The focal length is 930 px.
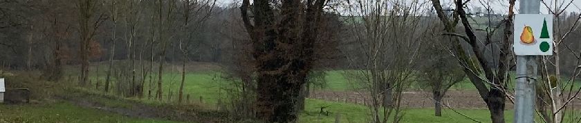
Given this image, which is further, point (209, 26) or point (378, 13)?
point (209, 26)

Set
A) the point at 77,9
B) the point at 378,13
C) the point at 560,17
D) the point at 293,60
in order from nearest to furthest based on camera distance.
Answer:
the point at 560,17
the point at 378,13
the point at 293,60
the point at 77,9

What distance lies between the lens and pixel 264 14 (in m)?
25.6

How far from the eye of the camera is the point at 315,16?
82.6 ft

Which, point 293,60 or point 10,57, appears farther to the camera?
point 10,57

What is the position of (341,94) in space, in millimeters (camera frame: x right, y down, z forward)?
(2942, 1914, 53723)

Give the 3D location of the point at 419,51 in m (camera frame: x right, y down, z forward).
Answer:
(2.94, -0.23, 21.06)

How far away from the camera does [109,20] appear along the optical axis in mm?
46029

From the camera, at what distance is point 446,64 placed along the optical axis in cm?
3320

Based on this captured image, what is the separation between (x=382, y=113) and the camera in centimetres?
3006

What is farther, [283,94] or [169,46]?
[169,46]

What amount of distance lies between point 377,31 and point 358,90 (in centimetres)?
493

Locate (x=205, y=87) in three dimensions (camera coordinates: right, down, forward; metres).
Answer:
(-4.43, 1.35, 50.33)

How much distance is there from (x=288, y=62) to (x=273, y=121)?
177cm

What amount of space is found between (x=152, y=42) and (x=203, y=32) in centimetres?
1212

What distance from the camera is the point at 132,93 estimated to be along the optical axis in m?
40.5

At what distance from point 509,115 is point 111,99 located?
49.1ft

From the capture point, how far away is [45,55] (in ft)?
151

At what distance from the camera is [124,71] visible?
44303 mm

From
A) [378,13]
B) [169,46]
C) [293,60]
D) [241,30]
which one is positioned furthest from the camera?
[169,46]

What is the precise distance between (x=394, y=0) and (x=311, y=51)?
5.40 metres

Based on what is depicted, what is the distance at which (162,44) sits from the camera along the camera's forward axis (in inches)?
1601

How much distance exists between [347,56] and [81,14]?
56.9ft
